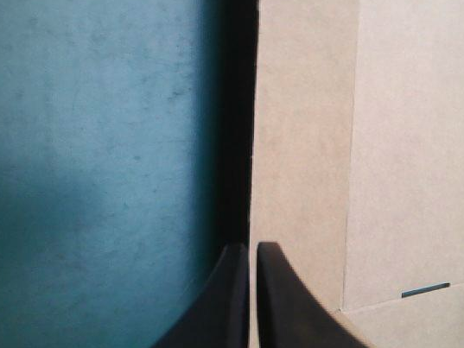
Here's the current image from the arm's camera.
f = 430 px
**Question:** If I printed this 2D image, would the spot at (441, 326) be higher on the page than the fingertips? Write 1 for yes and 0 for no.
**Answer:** 0

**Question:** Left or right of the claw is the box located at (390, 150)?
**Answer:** right

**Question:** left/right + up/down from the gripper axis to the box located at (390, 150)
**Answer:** right by 10.0 cm, down by 2.7 cm

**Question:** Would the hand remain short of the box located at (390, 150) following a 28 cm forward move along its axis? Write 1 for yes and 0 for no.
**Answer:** 0

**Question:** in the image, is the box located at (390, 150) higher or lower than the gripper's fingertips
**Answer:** higher

